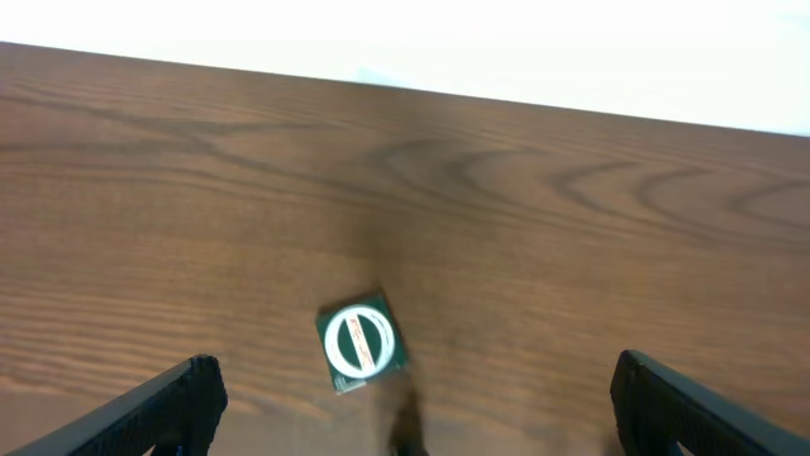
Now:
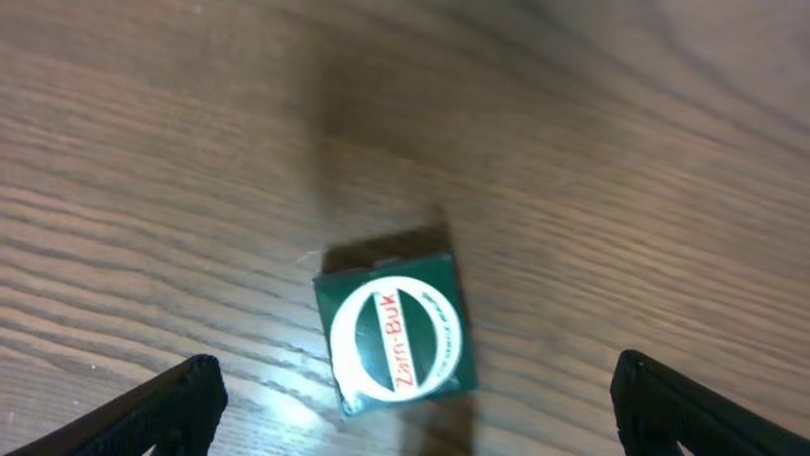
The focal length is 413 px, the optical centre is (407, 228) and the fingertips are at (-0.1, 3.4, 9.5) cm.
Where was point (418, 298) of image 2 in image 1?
[368, 317]
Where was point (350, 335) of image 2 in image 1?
[335, 342]
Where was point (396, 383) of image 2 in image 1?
[362, 365]
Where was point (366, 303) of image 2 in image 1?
[341, 324]
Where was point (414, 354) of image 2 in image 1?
[370, 347]
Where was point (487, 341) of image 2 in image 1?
[415, 348]
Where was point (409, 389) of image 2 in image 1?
[370, 368]
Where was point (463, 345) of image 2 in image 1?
[395, 339]
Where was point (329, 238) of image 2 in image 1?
[319, 303]
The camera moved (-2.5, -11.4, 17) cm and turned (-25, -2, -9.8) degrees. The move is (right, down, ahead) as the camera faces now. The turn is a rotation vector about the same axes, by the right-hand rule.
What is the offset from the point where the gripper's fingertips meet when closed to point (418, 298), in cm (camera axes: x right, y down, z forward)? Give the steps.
Same point in image 1: (368, 317)
Lens distortion: small
Corrected for the turn = (368, 317) rotated by (25, 2, 9.8) degrees = (384, 128)
Shift in y = 128 - 298 = -170 px
Pixels from centre = 128 - 228 = -100 px
Depth = (focal length * move down - pixels from centre * move ahead) / shift = (413 * (-11.4) - (-100) * 17) / (-170) = (-4708.2 - (-1700)) / (-170) = -3008.2 / (-170) = 17.7 cm
Right of the camera = (x - centre x) * depth / focal length = (418 - 407) * 17.7 / 413 = 0.5 cm
Down from the camera = (y - centre y) * depth / focal length = (298 - 228) * 17.7 / 413 = 3.0 cm
Offset = (right, down, depth) - fingertips = (0.5, 3.0, 17.7) - (-0.1, 3.4, 9.5) = (0.6, -0.4, 8.2) cm
If I closed now, would that point be between the fingertips? no
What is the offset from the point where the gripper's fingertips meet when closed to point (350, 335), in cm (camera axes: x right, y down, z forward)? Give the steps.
Same point in image 1: (335, 342)
Lens distortion: small
Corrected for the turn = (335, 342) rotated by (25, 2, 9.8) degrees = (348, 147)
Shift in y = 147 - 335 = -188 px
Pixels from centre = 147 - 228 = -81 px
Depth = (focal length * move down - pixels from centre * move ahead) / shift = (413 * (-11.4) - (-81) * 17) / (-188) = (-4708.2 - (-1377)) / (-188) = -3331.2 / (-188) = 17.7 cm
Right of the camera = (x - centre x) * depth / focal length = (350 - 407) * 17.7 / 413 = -2.4 cm
Down from the camera = (y - centre y) * depth / focal length = (335 - 228) * 17.7 / 413 = 4.6 cm
Offset = (right, down, depth) - fingertips = (-2.4, 4.6, 17.7) - (-0.1, 3.4, 9.5) = (-2.3, 1.2, 8.2) cm
If I closed now, would that point be between the fingertips? no
